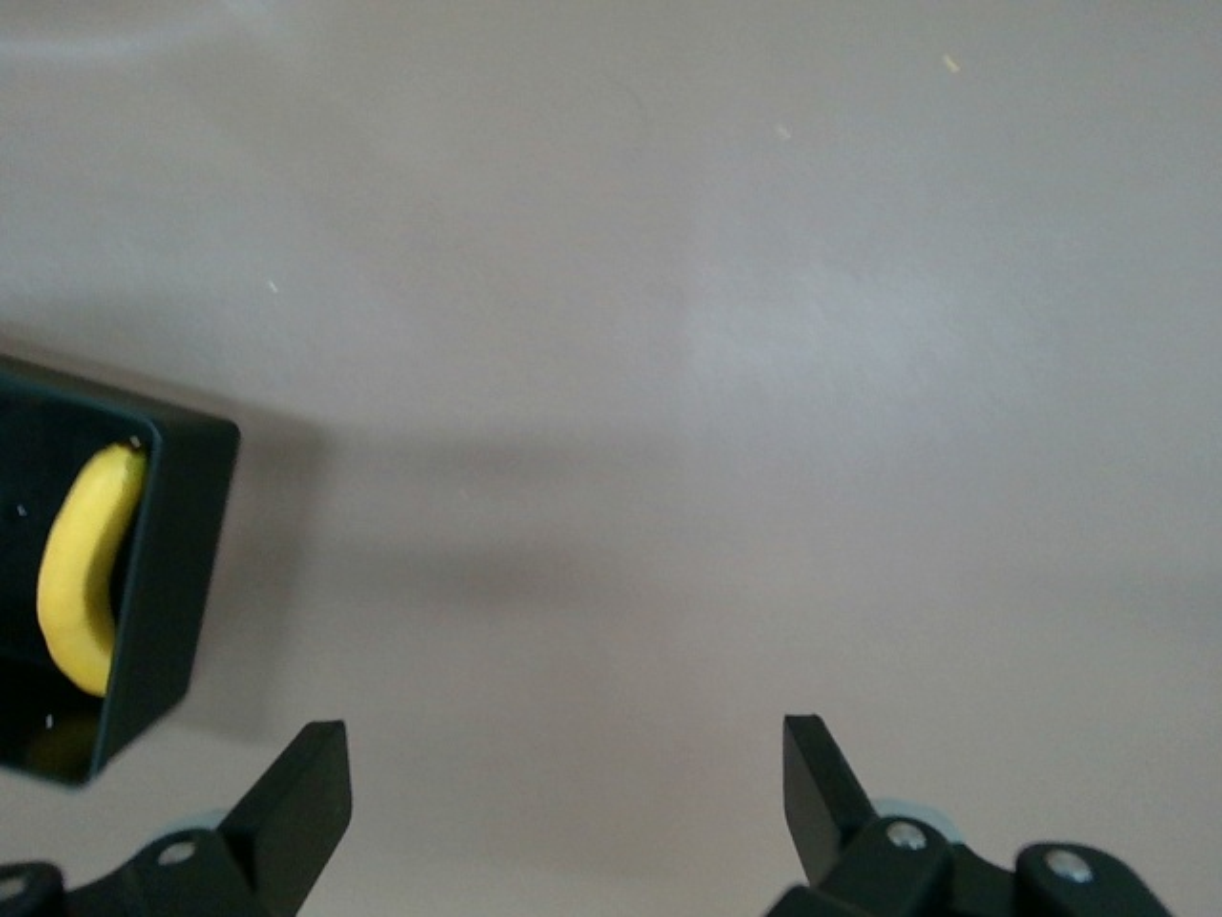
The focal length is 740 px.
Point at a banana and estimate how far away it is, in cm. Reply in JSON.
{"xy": [90, 524], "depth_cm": 48.2}
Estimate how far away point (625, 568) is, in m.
0.52
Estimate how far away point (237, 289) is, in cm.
51.9
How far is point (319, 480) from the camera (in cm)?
52.9
